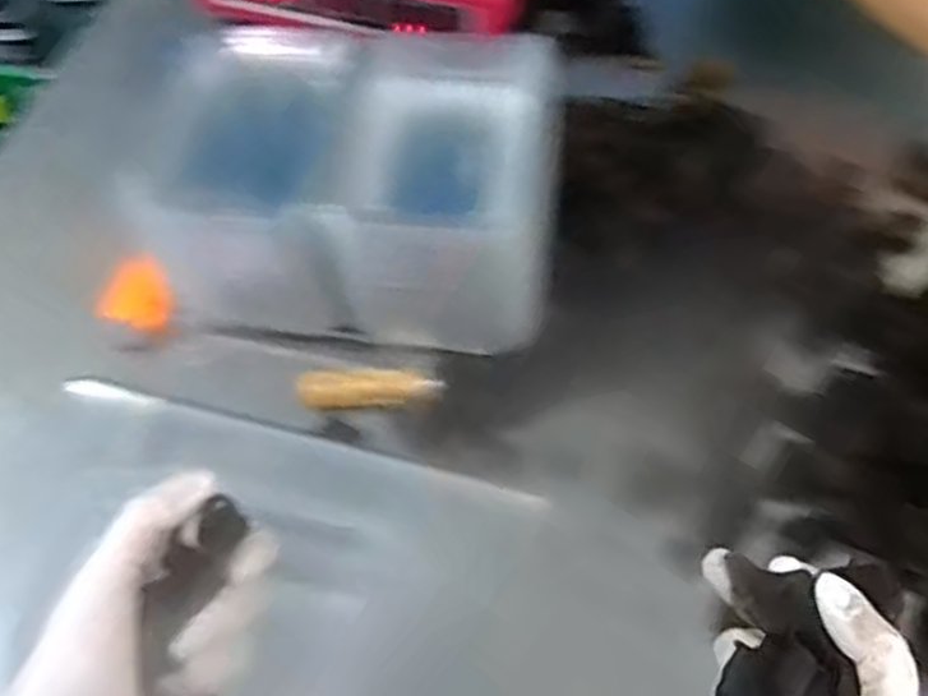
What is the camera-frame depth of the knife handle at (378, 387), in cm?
67.1
